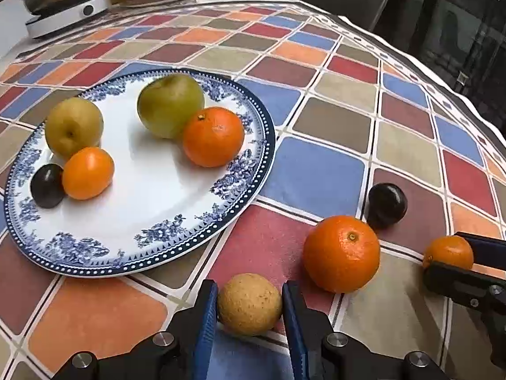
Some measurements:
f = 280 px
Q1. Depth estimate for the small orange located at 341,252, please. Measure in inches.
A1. It's about 4.7 in away.

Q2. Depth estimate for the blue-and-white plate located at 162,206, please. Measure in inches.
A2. It's about 6.3 in away.

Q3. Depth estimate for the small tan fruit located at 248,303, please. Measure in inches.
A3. It's about 4.2 in away.

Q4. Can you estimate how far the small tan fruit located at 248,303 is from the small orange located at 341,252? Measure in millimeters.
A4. Just about 47 mm.

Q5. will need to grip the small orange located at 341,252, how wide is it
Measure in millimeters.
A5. The small orange located at 341,252: about 38 mm.

